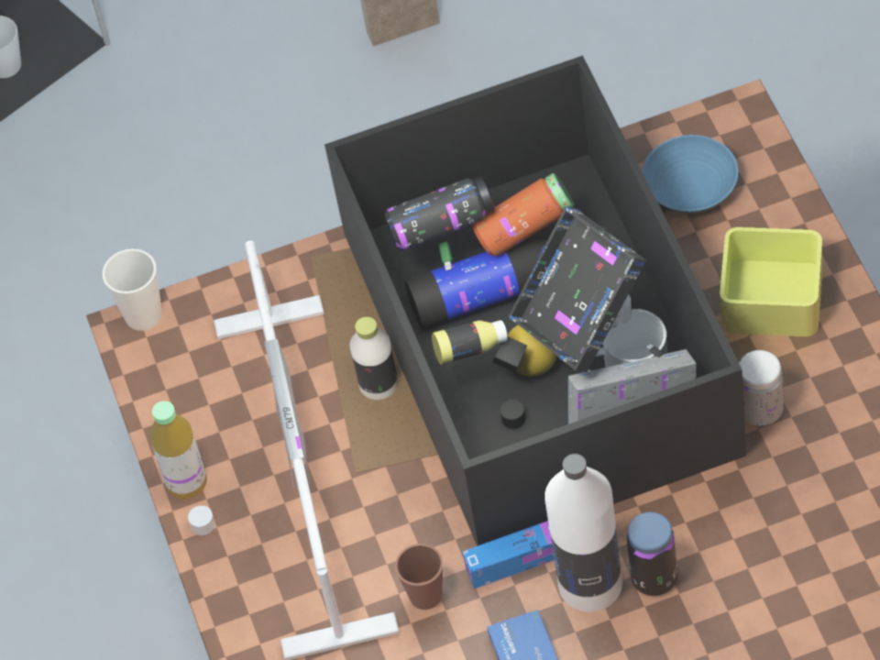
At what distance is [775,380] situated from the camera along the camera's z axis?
4.30 meters

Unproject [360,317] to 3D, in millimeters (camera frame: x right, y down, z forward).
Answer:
(-117, -18, 4557)

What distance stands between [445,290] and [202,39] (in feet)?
5.41

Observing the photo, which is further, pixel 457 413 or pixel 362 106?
pixel 362 106

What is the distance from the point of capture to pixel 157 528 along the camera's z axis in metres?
5.36

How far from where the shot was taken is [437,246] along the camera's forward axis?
461.3 cm

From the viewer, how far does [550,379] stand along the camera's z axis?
14.620ft

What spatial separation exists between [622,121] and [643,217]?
1345 mm

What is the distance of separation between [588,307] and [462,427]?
0.29 meters

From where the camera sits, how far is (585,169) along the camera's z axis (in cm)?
466.6

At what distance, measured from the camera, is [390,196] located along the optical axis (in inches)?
180.96

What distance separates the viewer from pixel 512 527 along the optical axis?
4287 mm

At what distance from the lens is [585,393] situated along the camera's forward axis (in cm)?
427.0

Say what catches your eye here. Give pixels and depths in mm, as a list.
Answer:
- jar [652, 554]: 4146 mm
- bottle [373, 360]: 4390 mm

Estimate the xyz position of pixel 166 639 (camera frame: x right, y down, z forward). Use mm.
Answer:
(-462, 522, 5229)

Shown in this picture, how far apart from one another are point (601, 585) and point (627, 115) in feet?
5.73

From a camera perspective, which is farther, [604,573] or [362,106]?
[362,106]

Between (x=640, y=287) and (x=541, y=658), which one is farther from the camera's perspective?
(x=640, y=287)
